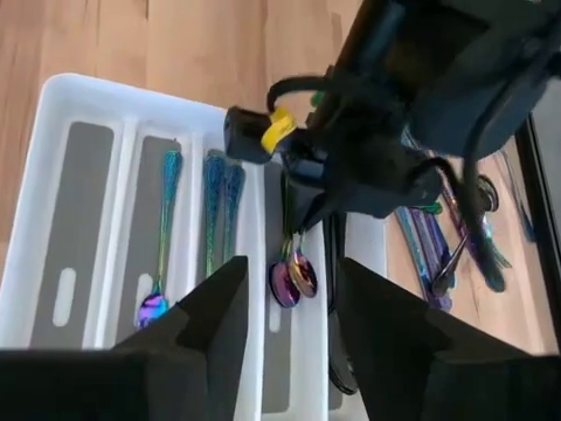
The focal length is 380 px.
Q1. Along the approach direction, how far is the spoon at <158, 302> past the fingertips? Roughly is fine.
A1. 17 cm

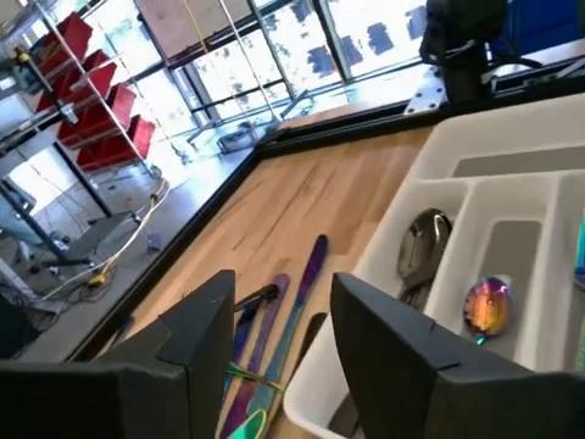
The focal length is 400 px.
Q2. Along the approach direction, how far is the iridescent handle at <583, 357> past the fingertips? Roughly is fine.
A2. 10 cm

